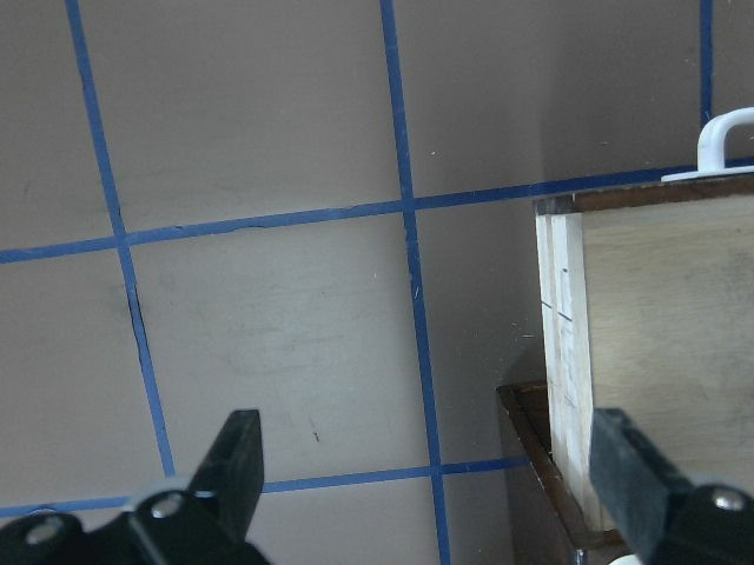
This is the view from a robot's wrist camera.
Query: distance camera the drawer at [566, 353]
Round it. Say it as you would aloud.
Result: Thirty-one centimetres
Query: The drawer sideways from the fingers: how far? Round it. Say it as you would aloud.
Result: Nine centimetres to the right
